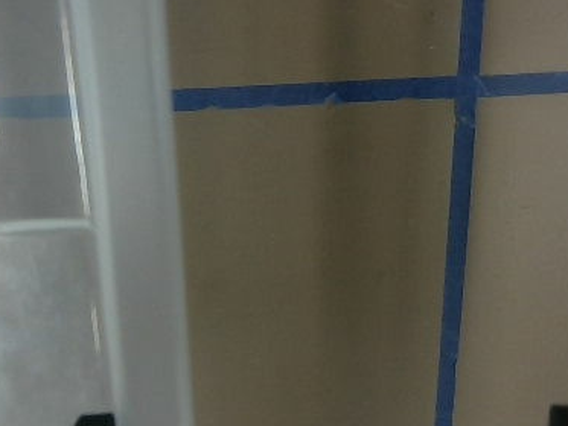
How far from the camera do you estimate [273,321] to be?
355 millimetres

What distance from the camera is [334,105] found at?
31.5 centimetres

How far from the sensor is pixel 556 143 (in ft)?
1.091

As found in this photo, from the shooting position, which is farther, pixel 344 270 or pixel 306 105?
pixel 344 270

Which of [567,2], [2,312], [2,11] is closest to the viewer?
[2,11]

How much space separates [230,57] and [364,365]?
174 millimetres

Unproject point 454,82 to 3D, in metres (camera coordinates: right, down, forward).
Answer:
(0.077, -0.059, 0.316)

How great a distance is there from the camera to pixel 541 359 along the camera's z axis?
38.0 cm

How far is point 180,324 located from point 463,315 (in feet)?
0.468

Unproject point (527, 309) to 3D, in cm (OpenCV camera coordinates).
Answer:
(12.5, 4.9, 36.7)

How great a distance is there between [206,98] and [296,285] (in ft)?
0.337

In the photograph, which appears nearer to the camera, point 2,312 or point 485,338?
point 2,312

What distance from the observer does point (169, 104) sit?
0.307 m

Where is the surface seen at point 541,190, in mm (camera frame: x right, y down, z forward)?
(124, -11, 341)

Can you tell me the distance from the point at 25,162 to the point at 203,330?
118 millimetres

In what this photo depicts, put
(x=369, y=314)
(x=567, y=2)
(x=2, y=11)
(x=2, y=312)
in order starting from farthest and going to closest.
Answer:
(x=369, y=314) > (x=2, y=312) > (x=567, y=2) > (x=2, y=11)

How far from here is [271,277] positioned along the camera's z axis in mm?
345

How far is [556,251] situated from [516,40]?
110 mm

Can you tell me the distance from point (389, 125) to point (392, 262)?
7.0 cm

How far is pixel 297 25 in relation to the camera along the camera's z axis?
29.9 cm

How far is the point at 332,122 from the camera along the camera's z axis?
0.318 m

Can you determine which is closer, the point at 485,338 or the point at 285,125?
the point at 285,125

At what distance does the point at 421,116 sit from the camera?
1.052 ft
